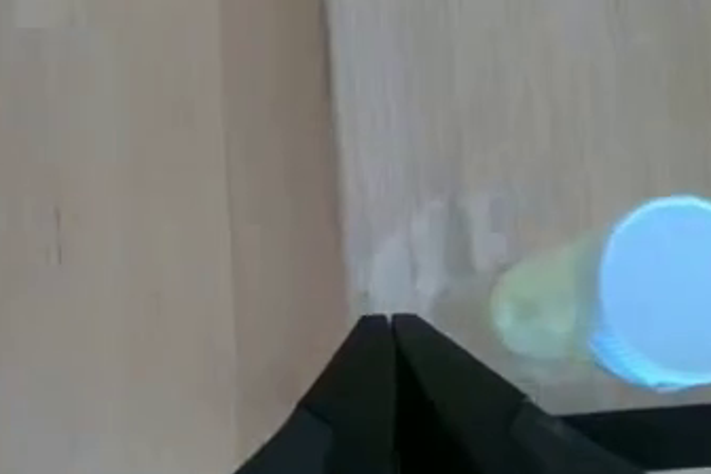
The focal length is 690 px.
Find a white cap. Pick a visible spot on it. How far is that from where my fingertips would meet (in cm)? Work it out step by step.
Where the fingertips would meet: at (397, 351), depth: about 10.9 cm
White cap: at (686, 278), depth: about 9.5 cm
Ahead = object depth - fingertip depth = 9.5 - 10.9 = -1.4 cm
Right of the fingertips: about 3.9 cm
Down from the fingertips: about -1.2 cm
Distance = sqrt(ahead^2 + right^2 + down^2) = sqrt((-1.4)^2 + 3.9^2 + (-1.2)^2) = 4.3 cm
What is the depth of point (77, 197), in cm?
30.5
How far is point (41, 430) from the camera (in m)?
0.29
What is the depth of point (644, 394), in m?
0.15
